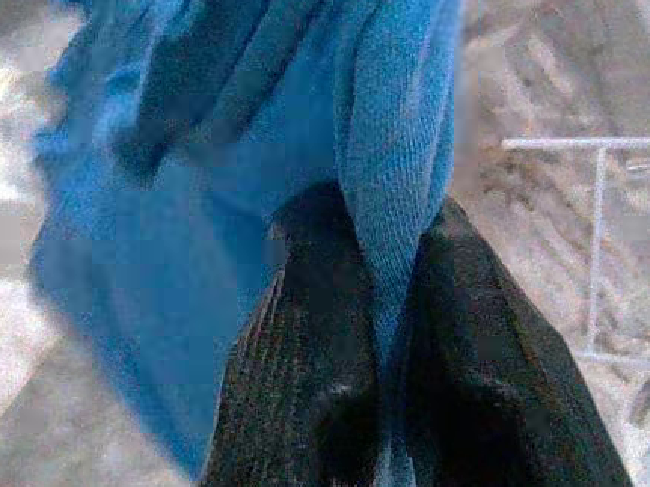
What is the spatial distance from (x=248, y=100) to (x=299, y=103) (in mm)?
14

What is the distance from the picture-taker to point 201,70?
103 mm

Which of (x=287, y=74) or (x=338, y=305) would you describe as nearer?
(x=338, y=305)

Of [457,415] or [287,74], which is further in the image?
[287,74]

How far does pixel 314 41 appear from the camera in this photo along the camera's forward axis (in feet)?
0.269

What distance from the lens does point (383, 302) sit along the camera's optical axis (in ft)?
0.239

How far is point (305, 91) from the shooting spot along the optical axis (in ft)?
0.284

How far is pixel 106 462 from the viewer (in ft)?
2.968

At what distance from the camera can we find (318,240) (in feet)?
0.242

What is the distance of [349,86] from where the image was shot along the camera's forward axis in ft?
0.238

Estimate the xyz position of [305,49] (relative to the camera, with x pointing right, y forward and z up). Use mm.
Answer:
(-3, 84, 27)

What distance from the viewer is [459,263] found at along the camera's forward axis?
7.0cm

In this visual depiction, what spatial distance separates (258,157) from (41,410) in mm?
874

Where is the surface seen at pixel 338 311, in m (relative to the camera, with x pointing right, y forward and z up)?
(0.001, 0.065, -0.007)

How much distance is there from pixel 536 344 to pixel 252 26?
61mm

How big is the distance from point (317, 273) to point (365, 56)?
0.084ft

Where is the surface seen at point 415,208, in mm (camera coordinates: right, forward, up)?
(11, 72, 4)

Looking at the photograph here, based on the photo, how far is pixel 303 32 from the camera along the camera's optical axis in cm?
8.3
